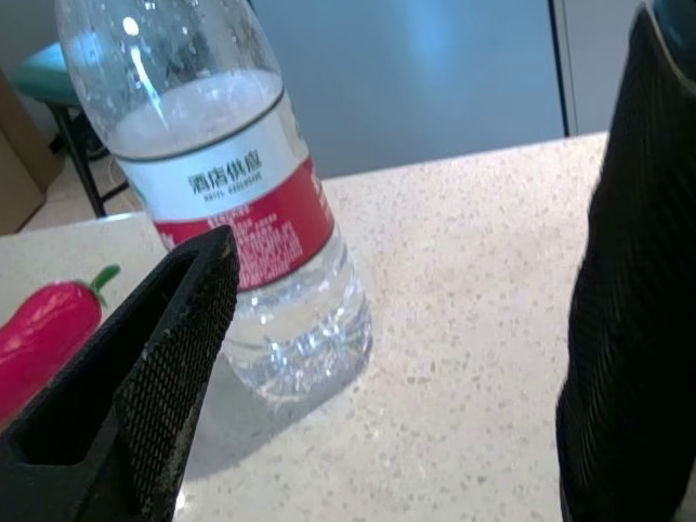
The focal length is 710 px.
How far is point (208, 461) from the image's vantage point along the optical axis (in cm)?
28.7

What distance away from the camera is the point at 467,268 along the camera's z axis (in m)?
0.341

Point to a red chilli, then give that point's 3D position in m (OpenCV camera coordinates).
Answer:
[7,364], at (-0.149, 0.046, 0.328)

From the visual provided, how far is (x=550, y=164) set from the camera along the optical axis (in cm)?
39.6

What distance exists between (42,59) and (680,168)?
202.3cm

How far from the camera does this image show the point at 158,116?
227 mm

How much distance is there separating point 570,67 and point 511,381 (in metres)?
1.497

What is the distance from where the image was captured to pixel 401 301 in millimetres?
334

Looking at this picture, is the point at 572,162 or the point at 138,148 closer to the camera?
the point at 138,148

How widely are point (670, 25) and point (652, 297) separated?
2.8 cm

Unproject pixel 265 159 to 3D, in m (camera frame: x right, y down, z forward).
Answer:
(-0.027, -0.034, 0.246)

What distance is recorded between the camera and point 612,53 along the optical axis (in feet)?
5.134

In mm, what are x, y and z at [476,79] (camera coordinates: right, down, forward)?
(303, -423, 1630)

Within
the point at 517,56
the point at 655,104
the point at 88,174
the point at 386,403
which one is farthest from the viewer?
the point at 88,174

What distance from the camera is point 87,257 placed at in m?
0.452

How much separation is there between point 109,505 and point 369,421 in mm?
198

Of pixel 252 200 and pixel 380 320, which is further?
pixel 380 320

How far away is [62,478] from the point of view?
3.33 inches
